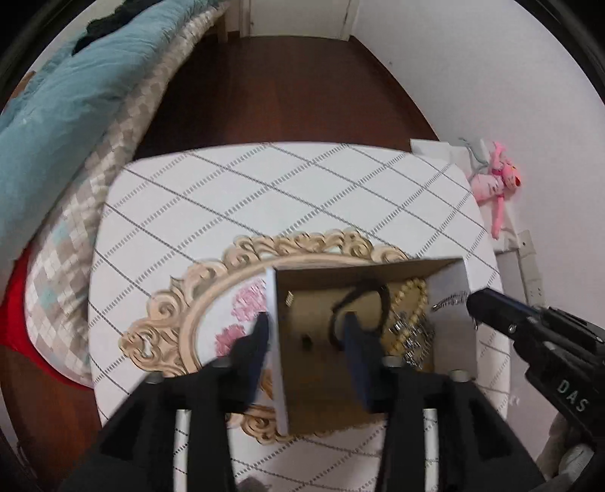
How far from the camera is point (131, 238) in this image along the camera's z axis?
21.6 cm

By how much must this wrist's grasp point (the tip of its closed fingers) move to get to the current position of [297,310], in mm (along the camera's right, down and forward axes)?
(-7, 15, 86)

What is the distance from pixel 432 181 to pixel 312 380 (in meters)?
0.310

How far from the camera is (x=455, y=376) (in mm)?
65

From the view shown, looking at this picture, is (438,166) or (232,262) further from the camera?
(438,166)

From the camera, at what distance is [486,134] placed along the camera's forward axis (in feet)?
1.936

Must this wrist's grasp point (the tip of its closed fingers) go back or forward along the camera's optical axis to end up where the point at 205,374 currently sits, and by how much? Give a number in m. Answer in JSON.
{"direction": "back", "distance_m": 0.061}

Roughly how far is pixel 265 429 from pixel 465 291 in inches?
9.11

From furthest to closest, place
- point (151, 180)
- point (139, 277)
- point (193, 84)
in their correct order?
point (193, 84) > point (151, 180) > point (139, 277)

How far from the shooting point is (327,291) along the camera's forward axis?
0.740ft

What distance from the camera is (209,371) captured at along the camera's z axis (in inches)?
2.83

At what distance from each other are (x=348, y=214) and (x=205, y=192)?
0.168 meters

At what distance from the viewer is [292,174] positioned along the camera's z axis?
0.871ft

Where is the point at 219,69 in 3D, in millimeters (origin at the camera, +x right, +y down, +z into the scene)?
(-522, -1149, 999)

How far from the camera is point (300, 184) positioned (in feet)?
0.860

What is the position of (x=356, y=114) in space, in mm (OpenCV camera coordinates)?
(254, -704, 967)

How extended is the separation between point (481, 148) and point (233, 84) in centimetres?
120.8

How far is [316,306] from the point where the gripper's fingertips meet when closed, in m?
0.091

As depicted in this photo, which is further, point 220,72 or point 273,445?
point 220,72

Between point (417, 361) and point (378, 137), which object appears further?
point (378, 137)

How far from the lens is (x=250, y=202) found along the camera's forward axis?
248 mm

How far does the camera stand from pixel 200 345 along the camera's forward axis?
0.196 metres

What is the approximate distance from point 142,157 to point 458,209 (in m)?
1.097

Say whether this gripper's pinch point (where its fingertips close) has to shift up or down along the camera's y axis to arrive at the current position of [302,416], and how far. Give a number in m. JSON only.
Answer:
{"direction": "down", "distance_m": 0.095}

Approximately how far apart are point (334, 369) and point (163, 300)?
18.5cm

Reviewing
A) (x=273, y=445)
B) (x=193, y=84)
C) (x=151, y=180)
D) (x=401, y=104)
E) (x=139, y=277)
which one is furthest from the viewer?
(x=401, y=104)

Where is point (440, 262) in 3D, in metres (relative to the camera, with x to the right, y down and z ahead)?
(0.123, 0.004, 0.184)
